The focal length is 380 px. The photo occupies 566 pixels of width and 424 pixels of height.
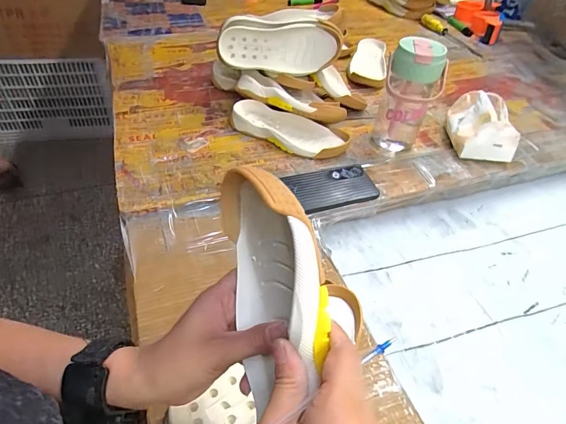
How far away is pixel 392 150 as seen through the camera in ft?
2.37

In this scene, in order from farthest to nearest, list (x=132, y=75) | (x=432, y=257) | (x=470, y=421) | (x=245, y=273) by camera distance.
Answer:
(x=132, y=75) → (x=432, y=257) → (x=470, y=421) → (x=245, y=273)

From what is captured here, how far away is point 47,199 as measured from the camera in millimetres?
1546

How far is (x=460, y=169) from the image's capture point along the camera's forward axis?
2.216ft

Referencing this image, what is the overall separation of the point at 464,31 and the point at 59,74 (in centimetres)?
162.2

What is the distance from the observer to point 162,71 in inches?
34.86

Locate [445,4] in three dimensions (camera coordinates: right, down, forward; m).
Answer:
(0.568, -0.727, 1.330)

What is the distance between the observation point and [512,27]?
1249 mm

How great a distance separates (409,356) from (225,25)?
24.75 inches

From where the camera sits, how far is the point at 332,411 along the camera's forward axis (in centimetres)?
17.6

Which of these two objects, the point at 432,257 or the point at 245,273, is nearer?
the point at 245,273

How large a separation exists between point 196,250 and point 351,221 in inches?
10.57

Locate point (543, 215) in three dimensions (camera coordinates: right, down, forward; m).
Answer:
(0.470, 0.006, 0.688)

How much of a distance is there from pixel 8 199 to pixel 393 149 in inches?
63.75

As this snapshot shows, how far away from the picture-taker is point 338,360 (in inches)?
7.84

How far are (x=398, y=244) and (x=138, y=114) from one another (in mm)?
549

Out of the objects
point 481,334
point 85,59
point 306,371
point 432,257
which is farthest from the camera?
point 85,59

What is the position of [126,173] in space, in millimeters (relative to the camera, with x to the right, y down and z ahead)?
(-258, -63, 610)

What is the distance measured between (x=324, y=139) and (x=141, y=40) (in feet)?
2.06

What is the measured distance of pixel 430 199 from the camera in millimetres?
686

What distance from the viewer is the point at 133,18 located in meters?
1.09

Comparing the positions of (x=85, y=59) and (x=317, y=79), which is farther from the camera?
(x=85, y=59)

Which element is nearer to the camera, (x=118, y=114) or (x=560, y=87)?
(x=118, y=114)
